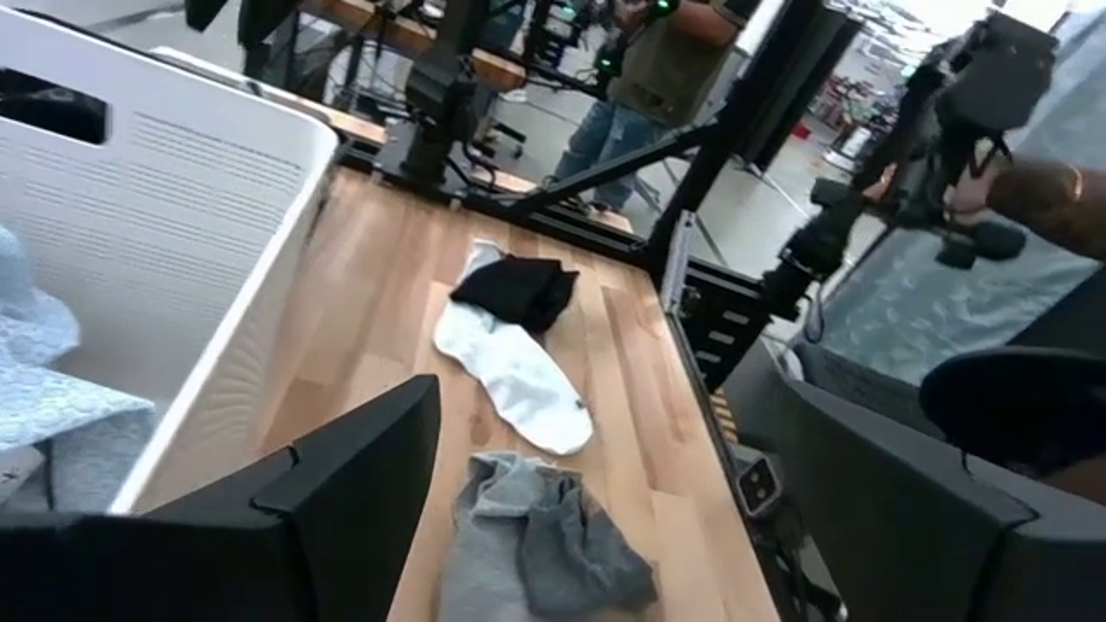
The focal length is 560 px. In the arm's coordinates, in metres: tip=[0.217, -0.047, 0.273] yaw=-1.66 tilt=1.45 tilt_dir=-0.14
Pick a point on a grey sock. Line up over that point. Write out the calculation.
Grey sock: pixel (584, 572)
Going straight down, the gripper lands: below the image
Error right in the image ≈ 0.104 m
Error up in the image ≈ 0.151 m
Image right, in the arm's axes = (cos(yaw), sin(yaw)) = (cos(-1.66), sin(-1.66)) = (-0.089, -0.996)
Image up, in the arm's axes = (-sin(yaw), cos(yaw)) = (0.996, -0.089)
Move = error right × image right + error up × image up = 0.104 × (-0.089, -0.996) + 0.151 × (0.996, -0.089) = (0.141, -0.117) m
New position = tip + move = (0.217, -0.047) + (0.141, -0.117) = (0.358, -0.164) m
Length of the move = √(0.141² + (-0.117)²) = 0.183 m
Already lined up (within 0.02 m)? 0.183 ≥ 0.02, so no
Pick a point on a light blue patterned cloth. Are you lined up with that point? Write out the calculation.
Light blue patterned cloth: pixel (97, 420)
Going straight down, the gripper lands: below the image
Error right in the image ≈ -0.133 m
Error up in the image ≈ 0.065 m
Image right, in the arm's axes = (cos(yaw), sin(yaw)) = (cos(-1.66), sin(-1.66)) = (-0.089, -0.996)
Image up, in the arm's axes = (-sin(yaw), cos(yaw)) = (0.996, -0.089)
Move = error right × image right + error up × image up = -0.133 × (-0.089, -0.996) + 0.065 × (0.996, -0.089) = (0.077, 0.127) m
New position = tip + move = (0.217, -0.047) + (0.077, 0.127) = (0.294, 0.080) m
Length of the move = √(0.077² + 0.127²) = 0.149 m
Lined up (within 0.02 m)? 0.149 ≥ 0.02, so no
